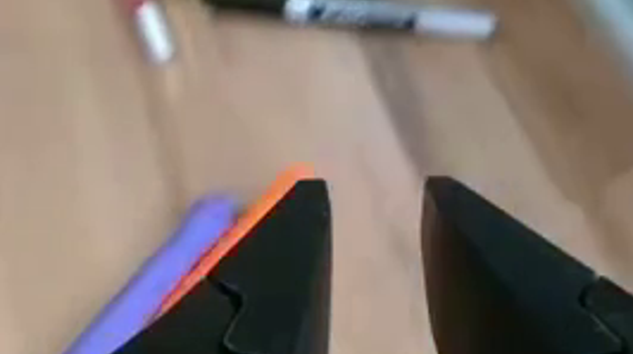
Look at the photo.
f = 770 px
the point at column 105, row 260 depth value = 33.1cm
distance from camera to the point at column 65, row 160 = 35.6cm
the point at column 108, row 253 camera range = 33.2cm
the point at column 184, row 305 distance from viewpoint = 7.1cm
